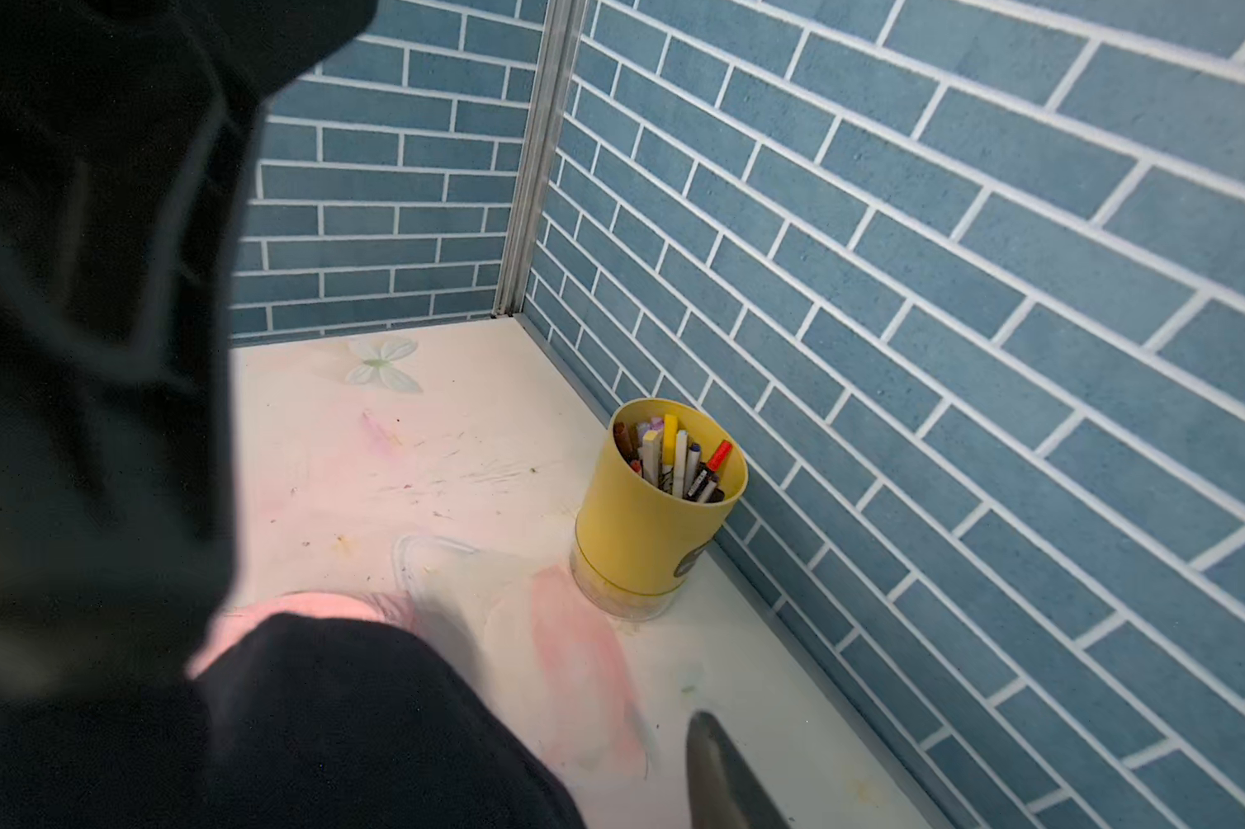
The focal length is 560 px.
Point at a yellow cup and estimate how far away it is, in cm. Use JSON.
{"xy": [641, 534], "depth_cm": 43.3}
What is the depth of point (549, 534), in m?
0.558
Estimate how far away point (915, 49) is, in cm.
39.4
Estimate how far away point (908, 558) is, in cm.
45.9
